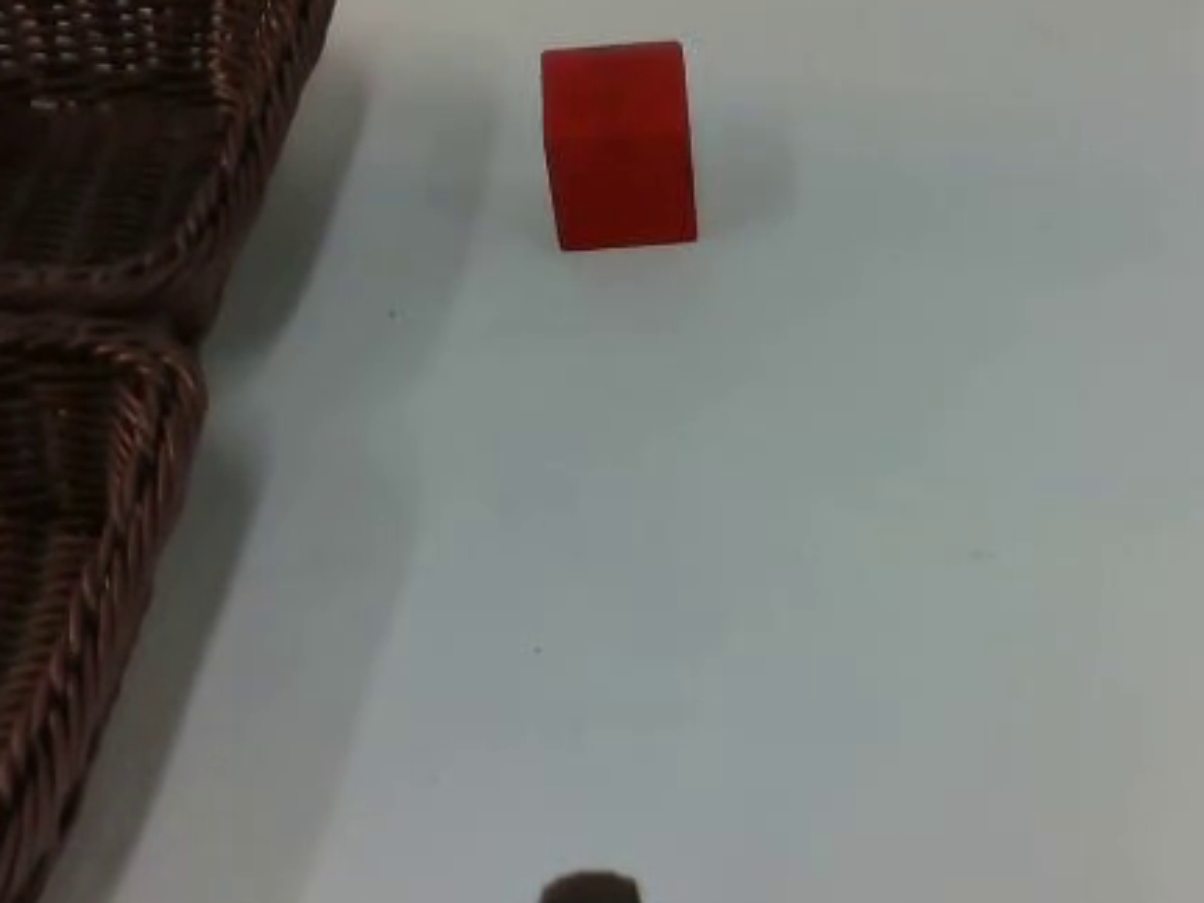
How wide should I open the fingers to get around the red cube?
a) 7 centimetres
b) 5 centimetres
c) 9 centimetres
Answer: b)
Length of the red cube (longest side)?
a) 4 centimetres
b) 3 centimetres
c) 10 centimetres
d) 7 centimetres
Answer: d)
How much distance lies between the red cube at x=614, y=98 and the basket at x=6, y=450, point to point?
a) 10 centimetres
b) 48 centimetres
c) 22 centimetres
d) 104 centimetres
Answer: c)
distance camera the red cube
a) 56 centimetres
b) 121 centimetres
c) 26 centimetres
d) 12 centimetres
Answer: a)
